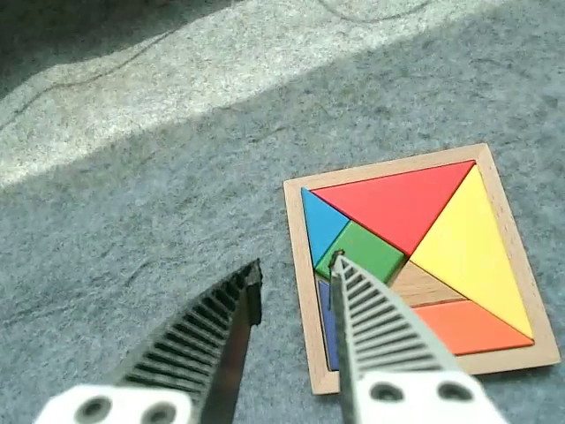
distance from the small tan triangle located at <424, 286> to the point at <306, 336> (inches)? Roughly is fine.
around 3 inches
Give the range difference of the point at <526, 188> relative to the point at <182, 336>. [inches] Roughly is fine.
around 5 inches
How far is the small tan triangle located at <424, 286> from where the picture was taken (inches)? Roughly is fine.
around 8 inches
